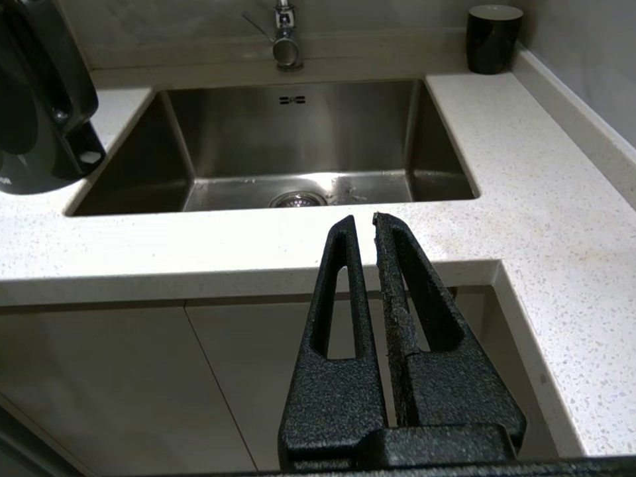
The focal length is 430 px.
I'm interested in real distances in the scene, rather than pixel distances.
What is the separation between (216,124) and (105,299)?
0.49m

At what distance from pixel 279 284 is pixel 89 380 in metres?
0.35

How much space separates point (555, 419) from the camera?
1.062 feet

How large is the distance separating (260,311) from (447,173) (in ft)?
1.13

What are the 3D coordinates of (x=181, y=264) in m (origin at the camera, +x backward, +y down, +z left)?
(-0.446, 0.026, 0.139)

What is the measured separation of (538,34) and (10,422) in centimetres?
106.6

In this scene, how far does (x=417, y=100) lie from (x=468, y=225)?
0.42 meters

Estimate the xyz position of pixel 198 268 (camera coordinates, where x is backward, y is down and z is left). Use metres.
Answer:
(-0.440, 0.031, 0.121)

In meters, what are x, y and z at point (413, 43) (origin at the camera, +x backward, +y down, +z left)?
(-0.837, -0.386, -0.189)

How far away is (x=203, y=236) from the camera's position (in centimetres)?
47.6

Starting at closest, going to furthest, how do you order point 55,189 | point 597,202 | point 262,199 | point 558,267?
point 558,267
point 597,202
point 55,189
point 262,199

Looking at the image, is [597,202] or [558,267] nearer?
[558,267]

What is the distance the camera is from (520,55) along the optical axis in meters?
0.72

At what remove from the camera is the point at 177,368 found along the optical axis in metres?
0.59

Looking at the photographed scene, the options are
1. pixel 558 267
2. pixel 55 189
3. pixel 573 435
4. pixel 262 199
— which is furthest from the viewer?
pixel 262 199

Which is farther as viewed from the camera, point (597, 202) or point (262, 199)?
point (262, 199)

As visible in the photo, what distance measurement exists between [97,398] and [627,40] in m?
0.84

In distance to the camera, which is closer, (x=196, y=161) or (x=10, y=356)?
(x=10, y=356)

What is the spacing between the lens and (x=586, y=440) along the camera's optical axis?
11.50 inches

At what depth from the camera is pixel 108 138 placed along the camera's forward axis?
0.66 m

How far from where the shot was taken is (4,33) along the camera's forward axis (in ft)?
1.49

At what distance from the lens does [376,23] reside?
82.7cm

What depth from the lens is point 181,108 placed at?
0.83 meters
